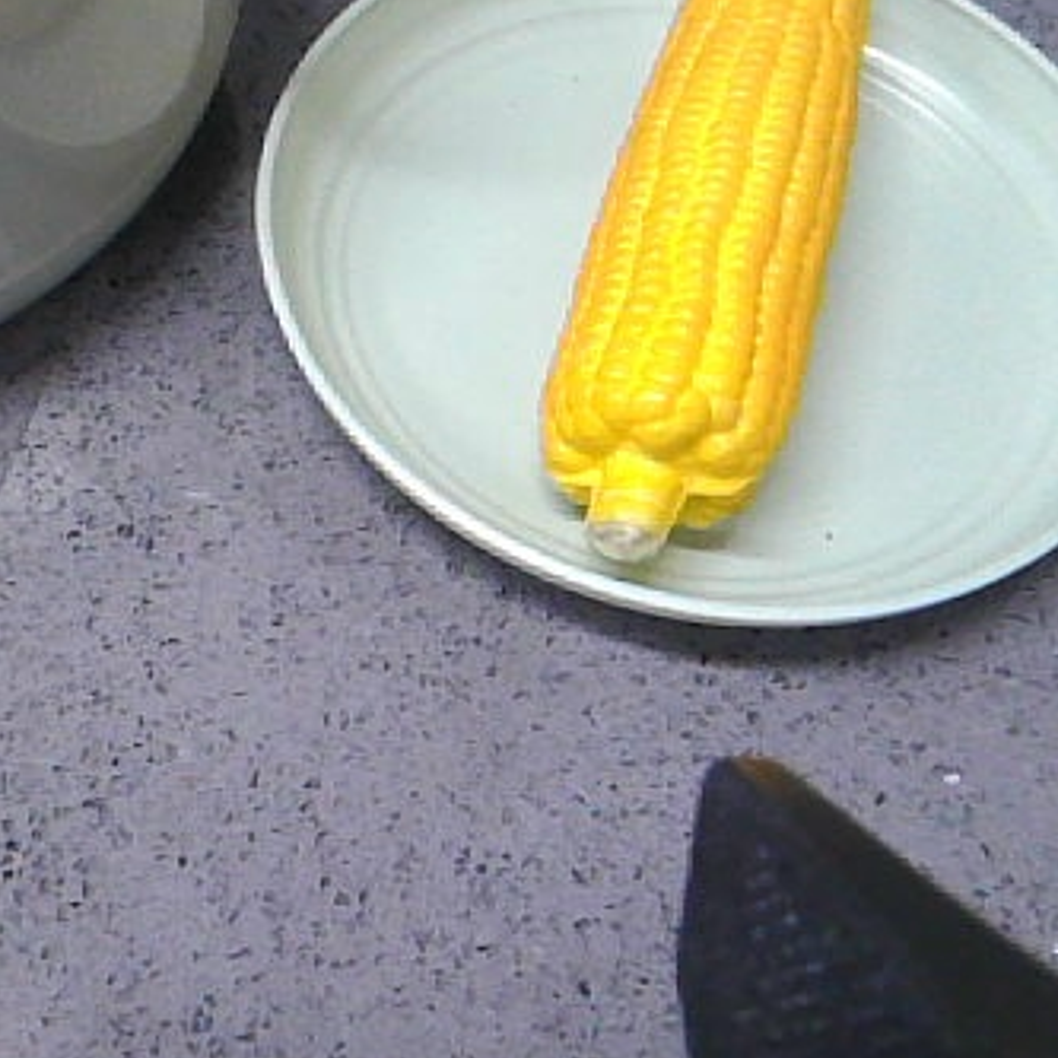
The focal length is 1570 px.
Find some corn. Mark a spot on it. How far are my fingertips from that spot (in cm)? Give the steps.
Where the fingertips would meet: at (303, 871), depth ≈ 12.0 cm
Corn: at (697, 290), depth ≈ 30.4 cm
Forward = object depth - fingertip depth = 30.4 - 12.0 = 18.4 cm
Right of the fingertips ≈ 7.6 cm
Down from the fingertips ≈ -6.6 cm
Straight-line distance = sqrt(forward^2 + right^2 + down^2) = sqrt(18.4^2 + 7.6^2 + (-6.6)^2) = 21.0 cm
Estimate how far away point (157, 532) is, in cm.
33.3
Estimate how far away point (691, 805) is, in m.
0.305
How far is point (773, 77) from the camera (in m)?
0.334
